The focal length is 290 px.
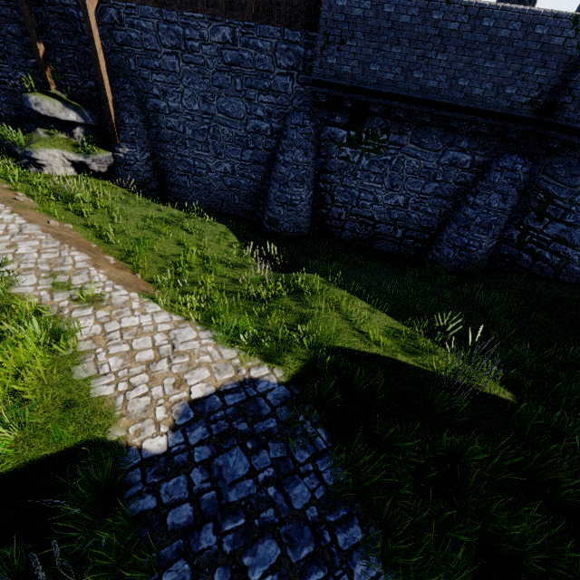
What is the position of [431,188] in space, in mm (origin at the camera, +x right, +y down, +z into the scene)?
(6075, -4367, 12422)

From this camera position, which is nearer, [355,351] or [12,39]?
[355,351]

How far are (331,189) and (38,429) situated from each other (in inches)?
507

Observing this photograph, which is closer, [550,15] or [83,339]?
[83,339]

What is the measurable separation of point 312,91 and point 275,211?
191 inches

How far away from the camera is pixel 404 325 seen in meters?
7.77

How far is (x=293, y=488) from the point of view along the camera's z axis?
4.05m

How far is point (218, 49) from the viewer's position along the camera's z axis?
11586mm

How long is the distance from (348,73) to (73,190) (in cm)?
1195

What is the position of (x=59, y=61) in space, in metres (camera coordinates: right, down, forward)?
(-10.31, -10.23, 12.97)

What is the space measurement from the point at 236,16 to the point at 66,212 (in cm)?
959

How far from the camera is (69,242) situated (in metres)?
8.12

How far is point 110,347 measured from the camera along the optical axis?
5477mm

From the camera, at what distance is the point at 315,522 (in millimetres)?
3789

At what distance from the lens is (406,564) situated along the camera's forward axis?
3412 millimetres

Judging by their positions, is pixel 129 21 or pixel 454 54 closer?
pixel 454 54

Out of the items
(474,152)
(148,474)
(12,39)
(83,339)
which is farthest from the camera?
(12,39)

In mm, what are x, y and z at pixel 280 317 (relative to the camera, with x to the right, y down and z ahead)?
(-230, 669, 7020)

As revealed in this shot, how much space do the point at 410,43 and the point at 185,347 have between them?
11.8 meters

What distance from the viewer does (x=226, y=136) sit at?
44.3 feet

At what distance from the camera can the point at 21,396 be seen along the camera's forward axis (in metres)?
4.51

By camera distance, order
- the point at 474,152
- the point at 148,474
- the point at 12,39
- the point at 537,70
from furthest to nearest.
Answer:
the point at 12,39 → the point at 474,152 → the point at 537,70 → the point at 148,474

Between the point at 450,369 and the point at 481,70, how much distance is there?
9880mm
